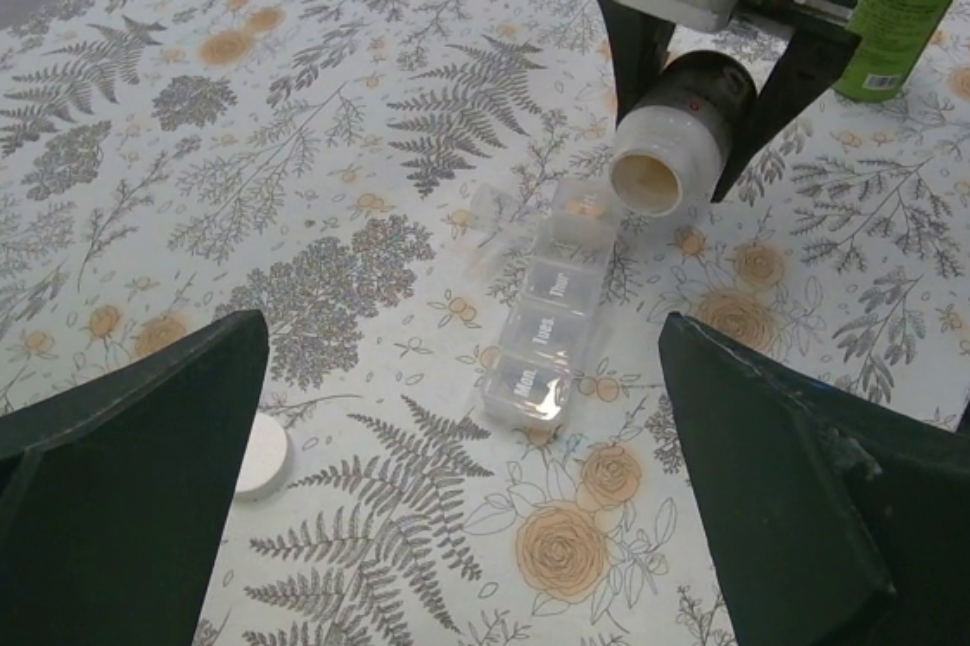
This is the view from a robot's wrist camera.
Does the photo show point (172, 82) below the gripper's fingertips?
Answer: no
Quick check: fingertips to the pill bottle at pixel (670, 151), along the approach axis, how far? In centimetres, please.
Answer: 13 centimetres
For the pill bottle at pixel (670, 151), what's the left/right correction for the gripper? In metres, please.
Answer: right 0.08 metres
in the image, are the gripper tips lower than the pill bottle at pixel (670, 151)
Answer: yes
